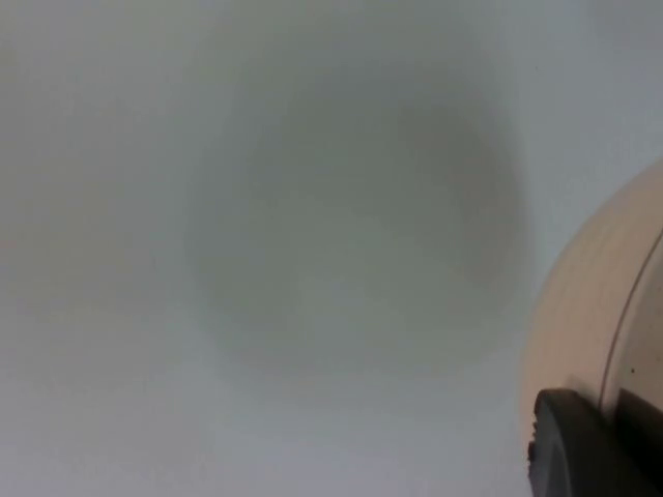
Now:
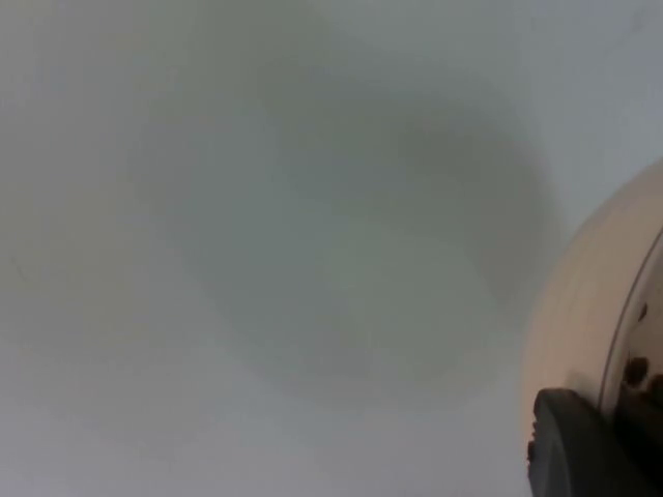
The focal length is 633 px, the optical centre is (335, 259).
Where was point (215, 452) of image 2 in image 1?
[297, 462]
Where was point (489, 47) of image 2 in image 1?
[584, 124]
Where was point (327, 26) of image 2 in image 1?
[452, 84]
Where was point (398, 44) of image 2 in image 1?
[508, 109]
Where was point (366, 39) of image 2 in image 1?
[482, 101]
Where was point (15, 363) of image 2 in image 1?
[134, 353]
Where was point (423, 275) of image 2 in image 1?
[499, 322]
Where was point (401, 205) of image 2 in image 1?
[490, 255]
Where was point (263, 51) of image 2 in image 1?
[395, 97]
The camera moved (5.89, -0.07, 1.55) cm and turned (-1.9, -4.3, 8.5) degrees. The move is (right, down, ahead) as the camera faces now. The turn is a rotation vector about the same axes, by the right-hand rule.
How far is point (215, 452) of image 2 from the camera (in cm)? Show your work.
Same point in image 1: (297, 462)
Lens distortion: small
With the camera's turn undone = (297, 462) rotated by (1.9, 4.3, -8.5) degrees = (373, 439)
Disparity in x = 373 − 215 = 158 px
Pixels from centre = 373 − 335 = 38 px
Depth = (focal length × move right − pixels from centre × move ahead) ÷ disparity = (633 × 5.89 − 38 × 1.55) ÷ 158 = (3728.37 − 58.9) ÷ 158 = 3669.47 ÷ 158 = 23.2 cm
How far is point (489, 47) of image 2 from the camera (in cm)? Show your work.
Same point in image 1: (584, 124)
Lens distortion: small
With the camera's turn undone = (584, 124) rotated by (1.9, 4.3, -8.5) degrees = (617, 57)
Disparity in x = 617 − 489 = 128 px
Pixels from centre = 617 − 335 = 282 px
Depth = (focal length × move right − pixels from centre × move ahead) ÷ disparity = (633 × 5.89 − 282 × 1.55) ÷ 128 = (3728.37 − 437.1) ÷ 128 = 3291.27 ÷ 128 = 25.7 cm
